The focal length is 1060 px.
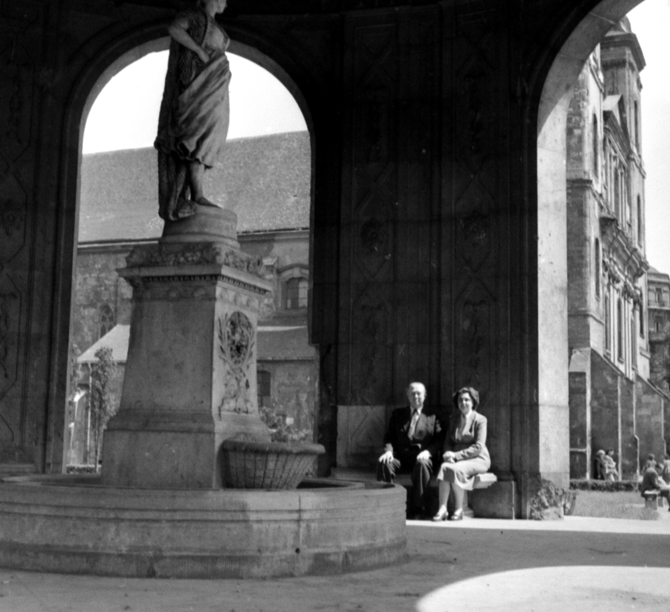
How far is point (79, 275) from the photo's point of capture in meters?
46.0

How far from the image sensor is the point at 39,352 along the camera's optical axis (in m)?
13.3

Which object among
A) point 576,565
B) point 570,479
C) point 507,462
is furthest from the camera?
point 570,479

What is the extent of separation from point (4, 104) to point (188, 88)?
5.82 m

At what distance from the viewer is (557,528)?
11113 millimetres

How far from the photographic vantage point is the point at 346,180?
13.8 meters

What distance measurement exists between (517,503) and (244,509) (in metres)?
6.38

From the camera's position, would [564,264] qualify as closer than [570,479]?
Yes

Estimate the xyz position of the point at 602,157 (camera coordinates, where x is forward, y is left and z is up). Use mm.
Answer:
(39222, -9964, 5538)

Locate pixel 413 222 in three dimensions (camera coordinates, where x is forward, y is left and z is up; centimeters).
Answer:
(1348, -100, 107)

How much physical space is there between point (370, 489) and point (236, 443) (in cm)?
105

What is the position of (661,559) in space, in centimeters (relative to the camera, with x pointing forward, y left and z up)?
(822, -254, -197)

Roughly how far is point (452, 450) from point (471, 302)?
6.90ft

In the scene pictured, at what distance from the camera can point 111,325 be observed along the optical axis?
45.9 meters

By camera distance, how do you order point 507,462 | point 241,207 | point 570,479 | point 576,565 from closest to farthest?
point 576,565 → point 507,462 → point 570,479 → point 241,207

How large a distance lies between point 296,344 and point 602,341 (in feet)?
37.3

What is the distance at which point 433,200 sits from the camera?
44.0ft

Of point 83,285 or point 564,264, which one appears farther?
point 83,285

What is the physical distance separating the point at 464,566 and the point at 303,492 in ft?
4.62

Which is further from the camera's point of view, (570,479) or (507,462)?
(570,479)

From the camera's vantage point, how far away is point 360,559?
724 centimetres

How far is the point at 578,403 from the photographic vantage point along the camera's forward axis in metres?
32.8

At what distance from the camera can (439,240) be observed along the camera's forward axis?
13320mm
